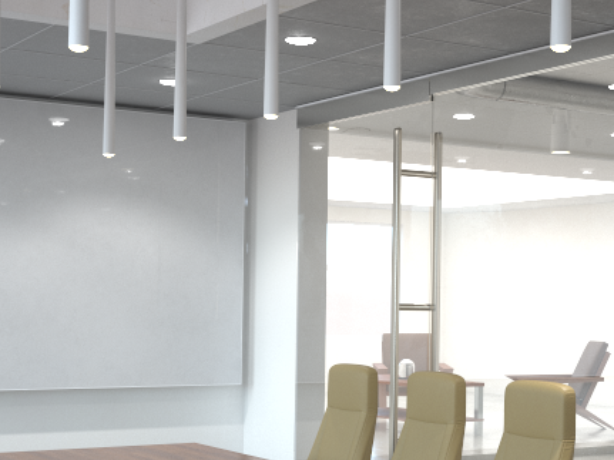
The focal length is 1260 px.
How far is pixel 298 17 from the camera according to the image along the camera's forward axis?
7.82 m

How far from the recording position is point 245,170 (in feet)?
39.9

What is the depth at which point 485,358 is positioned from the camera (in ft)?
29.3

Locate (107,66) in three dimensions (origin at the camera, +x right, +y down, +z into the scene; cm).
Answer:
(-120, -99, 772)

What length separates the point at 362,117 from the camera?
10.4m

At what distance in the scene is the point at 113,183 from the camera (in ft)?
36.9

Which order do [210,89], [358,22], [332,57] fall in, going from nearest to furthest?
[358,22], [332,57], [210,89]

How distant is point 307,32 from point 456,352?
264 centimetres

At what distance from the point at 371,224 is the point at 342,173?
0.63 m

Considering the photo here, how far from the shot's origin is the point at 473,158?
916 centimetres

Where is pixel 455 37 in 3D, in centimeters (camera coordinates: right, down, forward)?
(97, -125, 830)

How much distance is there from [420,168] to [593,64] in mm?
1936

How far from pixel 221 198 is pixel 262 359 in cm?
155

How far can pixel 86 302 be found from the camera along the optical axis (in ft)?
36.3

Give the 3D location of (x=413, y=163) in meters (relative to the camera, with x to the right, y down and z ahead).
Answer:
(0.83, -0.52, 9.80)

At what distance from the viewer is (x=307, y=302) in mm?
11084

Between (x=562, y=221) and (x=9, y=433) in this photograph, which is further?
(x=9, y=433)

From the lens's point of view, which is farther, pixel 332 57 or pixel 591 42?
pixel 332 57

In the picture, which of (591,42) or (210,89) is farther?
(210,89)

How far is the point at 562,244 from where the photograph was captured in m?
8.31

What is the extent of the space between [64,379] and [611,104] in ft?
17.7

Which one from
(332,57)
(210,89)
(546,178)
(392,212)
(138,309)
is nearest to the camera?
(546,178)

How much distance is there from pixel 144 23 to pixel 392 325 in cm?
301
